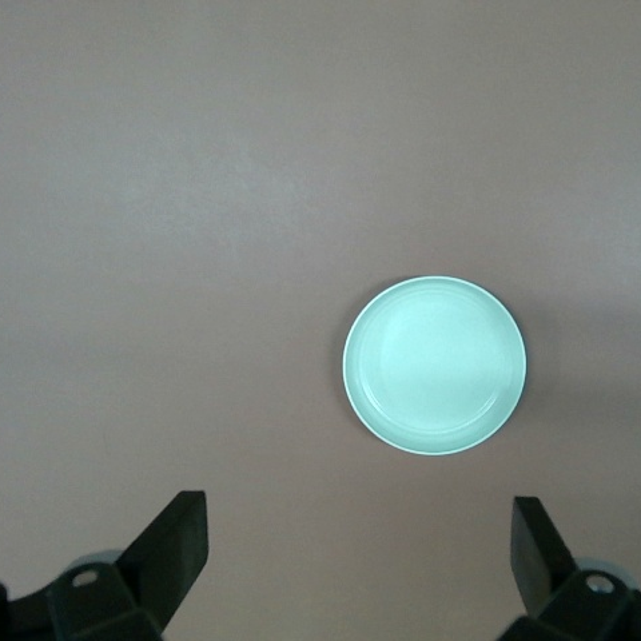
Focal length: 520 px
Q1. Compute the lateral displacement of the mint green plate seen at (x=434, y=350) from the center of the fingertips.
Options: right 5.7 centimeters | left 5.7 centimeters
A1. right 5.7 centimeters

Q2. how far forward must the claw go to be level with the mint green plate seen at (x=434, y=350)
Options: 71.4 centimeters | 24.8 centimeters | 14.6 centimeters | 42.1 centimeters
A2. 42.1 centimeters

